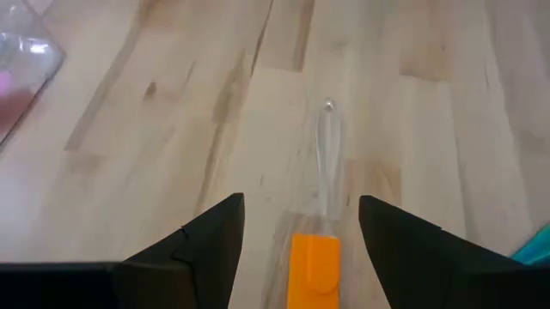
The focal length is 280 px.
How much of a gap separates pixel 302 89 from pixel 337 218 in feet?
0.451

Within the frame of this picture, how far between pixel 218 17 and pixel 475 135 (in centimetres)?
31.4

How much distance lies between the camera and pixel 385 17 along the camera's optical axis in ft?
1.173

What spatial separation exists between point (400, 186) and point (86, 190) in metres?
0.265

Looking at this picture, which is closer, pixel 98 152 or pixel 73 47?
pixel 98 152

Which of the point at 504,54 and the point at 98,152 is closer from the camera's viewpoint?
the point at 98,152

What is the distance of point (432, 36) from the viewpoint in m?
0.345

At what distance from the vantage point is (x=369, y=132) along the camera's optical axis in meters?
0.269

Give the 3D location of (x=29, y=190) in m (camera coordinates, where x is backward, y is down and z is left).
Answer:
(-0.222, 0.027, 0.200)

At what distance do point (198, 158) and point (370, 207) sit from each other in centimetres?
18.2

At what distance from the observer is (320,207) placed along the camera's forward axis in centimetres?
23.0

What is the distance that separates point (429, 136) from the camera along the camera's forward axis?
0.271 m

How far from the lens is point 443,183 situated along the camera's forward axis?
248mm

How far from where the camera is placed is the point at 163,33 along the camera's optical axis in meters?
0.319

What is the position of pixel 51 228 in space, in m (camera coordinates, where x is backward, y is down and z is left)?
(-0.209, 0.055, 0.172)

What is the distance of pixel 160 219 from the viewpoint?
0.715 ft

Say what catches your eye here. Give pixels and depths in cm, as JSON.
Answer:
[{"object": "orange spatula", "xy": [314, 274], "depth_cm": 19.3}]
